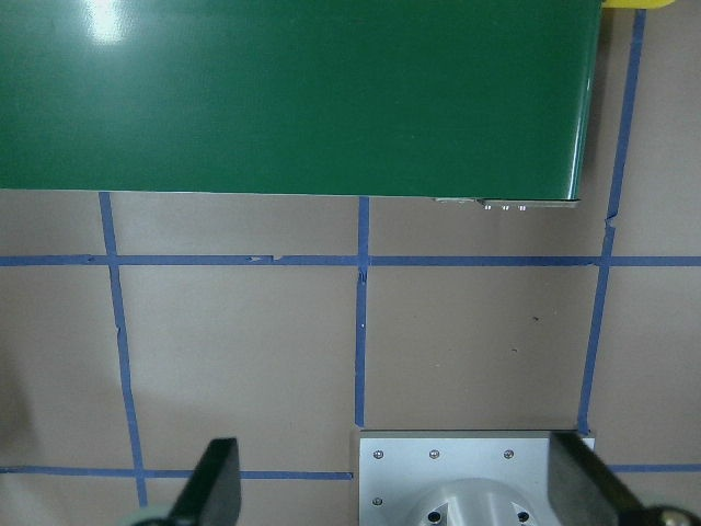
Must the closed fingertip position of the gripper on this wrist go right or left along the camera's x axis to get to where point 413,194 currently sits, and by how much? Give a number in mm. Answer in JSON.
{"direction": "right", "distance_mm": 37}

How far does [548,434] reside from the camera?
0.548 m

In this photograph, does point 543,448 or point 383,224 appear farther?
point 543,448

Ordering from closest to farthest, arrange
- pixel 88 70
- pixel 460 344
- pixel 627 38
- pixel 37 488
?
pixel 88 70
pixel 627 38
pixel 460 344
pixel 37 488

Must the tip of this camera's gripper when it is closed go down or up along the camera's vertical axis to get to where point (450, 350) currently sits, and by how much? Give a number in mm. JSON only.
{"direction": "down", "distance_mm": 32}

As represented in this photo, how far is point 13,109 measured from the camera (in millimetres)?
388

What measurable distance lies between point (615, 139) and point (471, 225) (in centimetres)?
15.0

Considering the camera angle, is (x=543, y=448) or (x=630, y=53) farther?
(x=543, y=448)

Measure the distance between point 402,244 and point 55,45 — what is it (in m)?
0.328

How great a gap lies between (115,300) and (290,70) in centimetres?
29.4

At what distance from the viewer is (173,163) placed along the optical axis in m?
0.400

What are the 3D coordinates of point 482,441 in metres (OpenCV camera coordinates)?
(0.138, 0.189, 0.542)

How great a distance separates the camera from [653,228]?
0.489 metres

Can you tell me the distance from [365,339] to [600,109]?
30.9 centimetres

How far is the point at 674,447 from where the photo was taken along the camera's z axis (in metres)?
0.557

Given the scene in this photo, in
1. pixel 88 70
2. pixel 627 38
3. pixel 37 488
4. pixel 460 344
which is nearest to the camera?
pixel 88 70

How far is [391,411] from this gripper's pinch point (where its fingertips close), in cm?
39.9

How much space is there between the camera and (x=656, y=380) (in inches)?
21.04

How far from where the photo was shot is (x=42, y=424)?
55.2 centimetres

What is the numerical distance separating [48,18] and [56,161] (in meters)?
0.105

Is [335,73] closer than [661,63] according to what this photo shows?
Yes

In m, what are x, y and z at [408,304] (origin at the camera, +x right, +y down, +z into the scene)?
(0.055, 0.041, 0.511)

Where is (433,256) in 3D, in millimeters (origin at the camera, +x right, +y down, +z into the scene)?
(79, -6, 498)

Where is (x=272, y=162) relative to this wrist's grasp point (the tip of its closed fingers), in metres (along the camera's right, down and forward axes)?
(-0.075, -0.136, 0.240)

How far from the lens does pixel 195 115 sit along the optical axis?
15.41 inches

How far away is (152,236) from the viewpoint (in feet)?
1.615

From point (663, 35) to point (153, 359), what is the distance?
57.0cm
